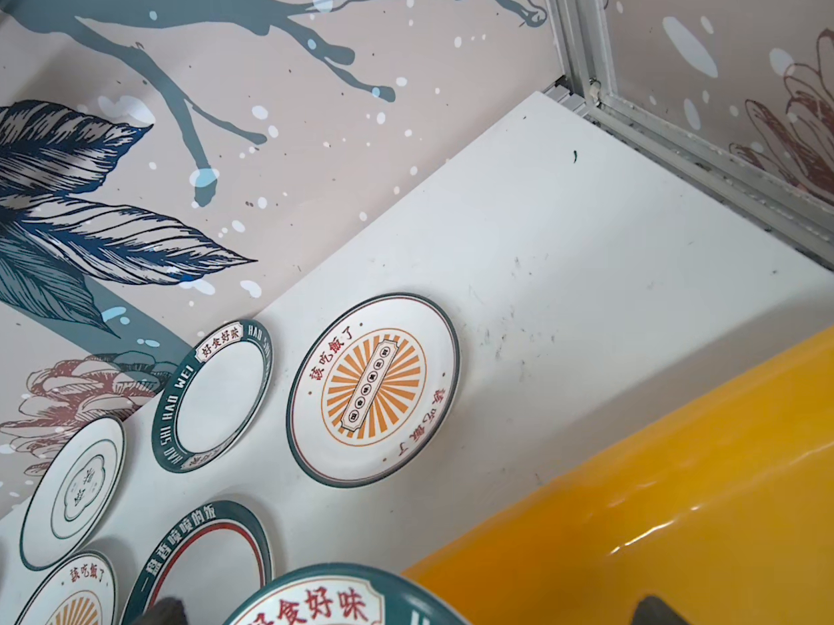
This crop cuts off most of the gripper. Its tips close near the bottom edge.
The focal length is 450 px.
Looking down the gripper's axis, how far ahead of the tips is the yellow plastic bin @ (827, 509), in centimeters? 10.4 cm
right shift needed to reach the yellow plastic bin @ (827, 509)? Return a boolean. true
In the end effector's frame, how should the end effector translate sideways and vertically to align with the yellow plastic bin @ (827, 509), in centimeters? right by 20.9 cm; down by 7.3 cm
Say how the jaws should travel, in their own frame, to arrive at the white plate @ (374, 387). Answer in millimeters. left by 29 mm; down by 120 mm; forward by 302 mm
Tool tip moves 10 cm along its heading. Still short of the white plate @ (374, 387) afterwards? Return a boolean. true
